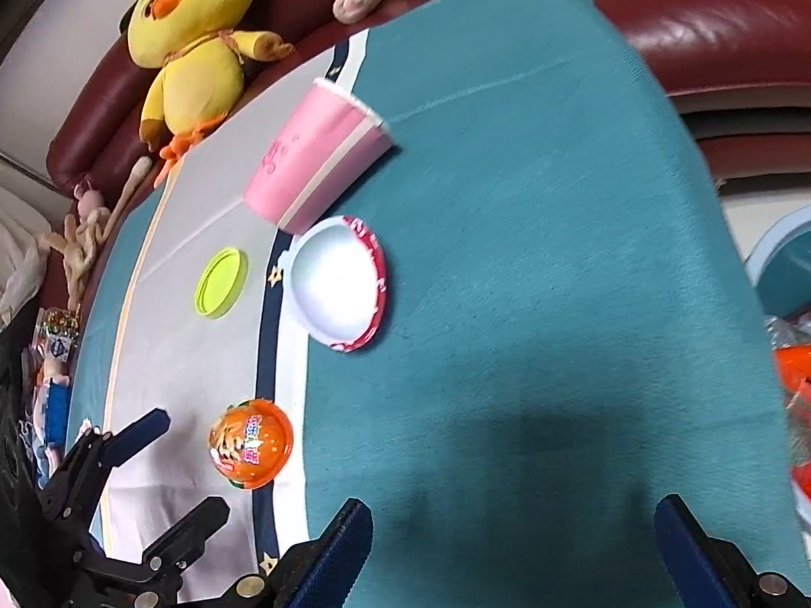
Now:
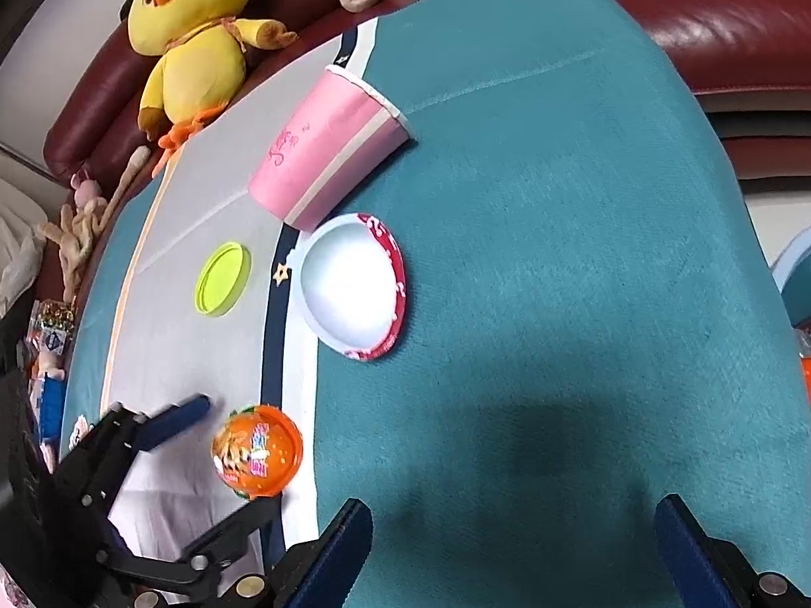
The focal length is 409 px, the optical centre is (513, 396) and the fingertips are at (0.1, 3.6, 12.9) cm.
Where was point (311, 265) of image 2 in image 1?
[301, 266]
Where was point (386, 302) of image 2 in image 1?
[368, 297]
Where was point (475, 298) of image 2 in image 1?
[451, 292]
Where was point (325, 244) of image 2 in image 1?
[313, 246]
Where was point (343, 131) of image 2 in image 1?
[330, 141]
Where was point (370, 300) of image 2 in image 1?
[354, 296]
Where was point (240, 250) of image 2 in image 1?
[237, 255]
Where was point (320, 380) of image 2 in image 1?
[309, 372]
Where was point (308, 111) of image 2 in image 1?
[298, 122]
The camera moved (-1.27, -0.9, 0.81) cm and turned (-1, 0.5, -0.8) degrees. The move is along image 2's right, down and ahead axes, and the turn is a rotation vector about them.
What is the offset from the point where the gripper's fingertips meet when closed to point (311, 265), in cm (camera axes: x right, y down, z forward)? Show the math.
In image 1: (301, 266)
Lens distortion: too large to triangulate
Depth ≈ 16.9 cm
Right of the camera ≈ -9.5 cm
Down from the camera ≈ -6.2 cm
From the fingertips = (right, down, depth) - fingertips = (-9.5, -6.2, 16.9) - (0.1, 3.6, 12.9) = (-9.6, -9.8, 4.0) cm
Between the fingers? no
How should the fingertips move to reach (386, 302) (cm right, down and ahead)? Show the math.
In image 1: (368, 297)
Lens distortion: too large to triangulate
Depth ≈ 16.6 cm
Right of the camera ≈ -5.4 cm
Down from the camera ≈ -4.0 cm
From the fingertips = (right, down, depth) - fingertips = (-5.4, -4.0, 16.6) - (0.1, 3.6, 12.9) = (-5.5, -7.6, 3.7) cm
Between the fingers? no
